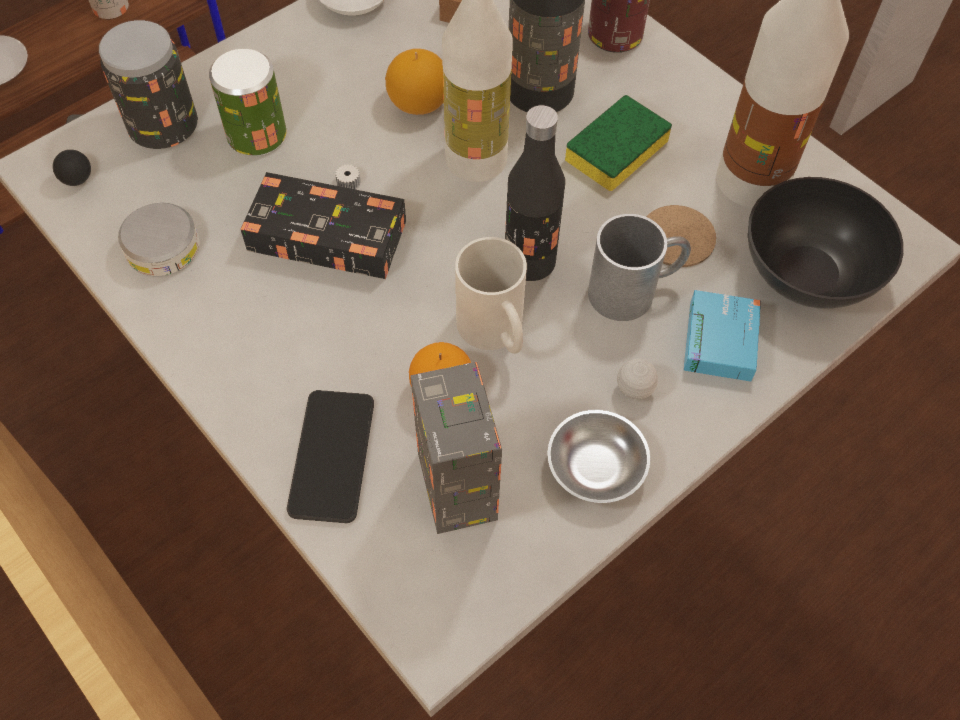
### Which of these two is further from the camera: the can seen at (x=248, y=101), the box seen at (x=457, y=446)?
The can.

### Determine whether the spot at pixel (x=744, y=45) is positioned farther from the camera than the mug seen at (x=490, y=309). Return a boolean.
True

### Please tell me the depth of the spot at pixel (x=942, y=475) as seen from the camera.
1.95 m.

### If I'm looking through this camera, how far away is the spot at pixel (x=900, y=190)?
2.31 m.

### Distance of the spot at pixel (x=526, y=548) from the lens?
1.02 m.

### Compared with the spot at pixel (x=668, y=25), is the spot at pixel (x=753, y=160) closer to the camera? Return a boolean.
True

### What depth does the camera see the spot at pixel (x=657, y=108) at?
1.32 m.

